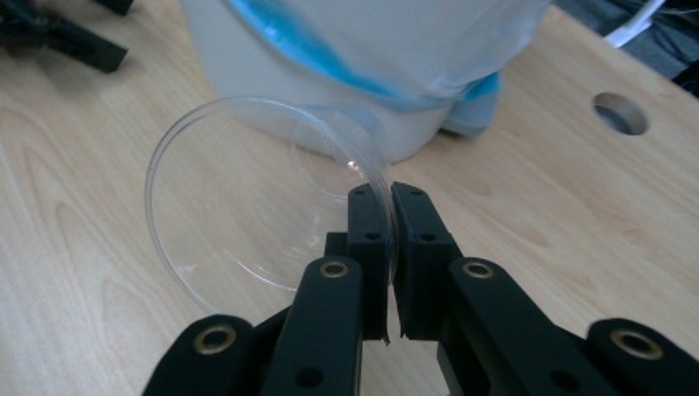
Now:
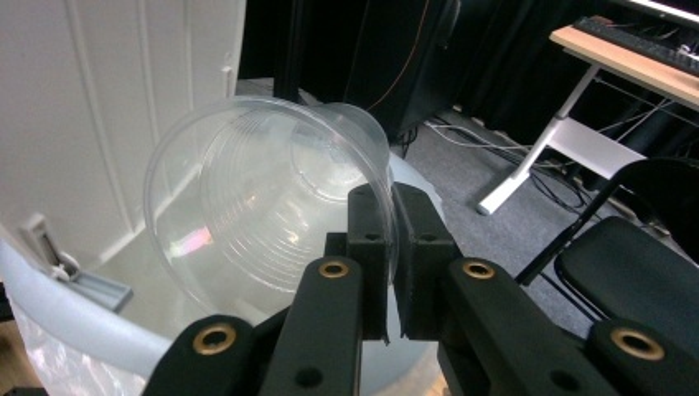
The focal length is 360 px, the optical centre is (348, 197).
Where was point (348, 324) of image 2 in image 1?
on the gripper
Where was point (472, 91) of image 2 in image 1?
out of view
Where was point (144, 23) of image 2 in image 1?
out of view
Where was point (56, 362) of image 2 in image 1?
out of view
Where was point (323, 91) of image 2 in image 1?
out of view
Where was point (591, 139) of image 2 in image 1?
out of view
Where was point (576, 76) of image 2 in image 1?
out of view
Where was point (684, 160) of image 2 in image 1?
out of view
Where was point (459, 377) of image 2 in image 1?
on the gripper
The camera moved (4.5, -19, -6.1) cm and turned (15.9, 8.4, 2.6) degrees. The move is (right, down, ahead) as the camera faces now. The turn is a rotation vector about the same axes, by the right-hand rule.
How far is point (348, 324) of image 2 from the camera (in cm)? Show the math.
Same point in image 1: it moves with the camera, so can't triangulate
Estimated depth ≈ 5.7 cm
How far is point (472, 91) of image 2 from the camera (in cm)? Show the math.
Same point in image 1: out of view, so can't triangulate
Estimated depth ≈ 208.5 cm
